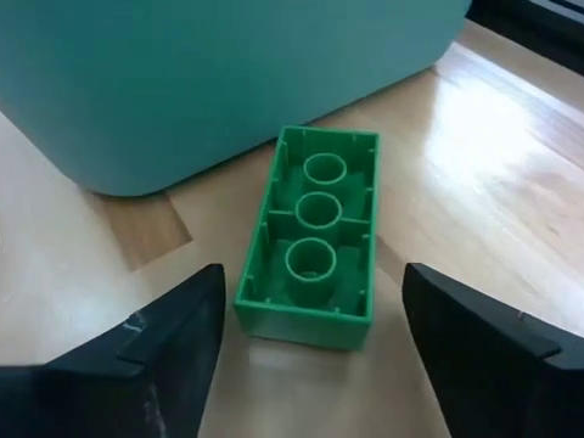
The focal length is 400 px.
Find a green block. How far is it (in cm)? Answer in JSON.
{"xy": [305, 291], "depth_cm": 9.6}
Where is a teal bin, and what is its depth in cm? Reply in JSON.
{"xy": [144, 85], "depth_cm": 10.2}
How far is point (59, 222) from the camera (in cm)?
13.9
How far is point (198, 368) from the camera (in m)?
0.080
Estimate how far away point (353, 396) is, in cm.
10.0
